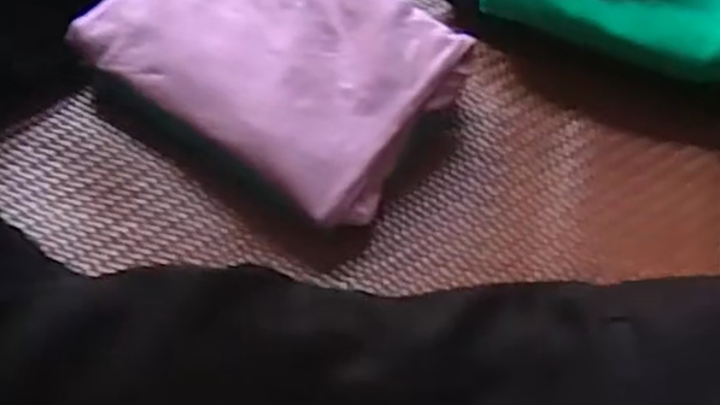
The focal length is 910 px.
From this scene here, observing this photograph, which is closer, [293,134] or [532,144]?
[293,134]

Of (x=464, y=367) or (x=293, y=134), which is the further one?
(x=293, y=134)

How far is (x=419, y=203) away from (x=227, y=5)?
18.2 centimetres

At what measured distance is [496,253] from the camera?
56.8 cm

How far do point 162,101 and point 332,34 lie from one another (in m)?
0.121

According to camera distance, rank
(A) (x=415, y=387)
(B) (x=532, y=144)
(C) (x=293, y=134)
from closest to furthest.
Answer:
1. (A) (x=415, y=387)
2. (C) (x=293, y=134)
3. (B) (x=532, y=144)

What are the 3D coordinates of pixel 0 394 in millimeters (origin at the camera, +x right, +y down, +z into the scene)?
(-187, 100, 468)

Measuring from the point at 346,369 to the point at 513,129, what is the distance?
0.707 ft

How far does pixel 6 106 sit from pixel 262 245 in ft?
0.677

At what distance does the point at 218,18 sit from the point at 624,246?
29.4 centimetres

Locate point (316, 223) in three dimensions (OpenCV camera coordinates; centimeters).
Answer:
(-2.6, 1.3, 54.6)

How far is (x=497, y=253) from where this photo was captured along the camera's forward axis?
1.864 feet

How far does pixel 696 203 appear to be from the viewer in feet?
1.940

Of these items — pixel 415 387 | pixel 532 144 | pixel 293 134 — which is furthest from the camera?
pixel 532 144

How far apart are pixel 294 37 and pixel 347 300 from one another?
0.185 m

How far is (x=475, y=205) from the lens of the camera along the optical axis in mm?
585

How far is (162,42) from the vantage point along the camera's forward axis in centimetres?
57.9

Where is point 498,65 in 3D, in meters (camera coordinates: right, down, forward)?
(0.097, -0.096, 0.646)

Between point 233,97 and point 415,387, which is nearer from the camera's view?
point 415,387

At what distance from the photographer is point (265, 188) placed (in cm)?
55.3

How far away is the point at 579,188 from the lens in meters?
0.595

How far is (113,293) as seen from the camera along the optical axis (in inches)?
19.25

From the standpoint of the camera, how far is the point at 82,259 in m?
0.543
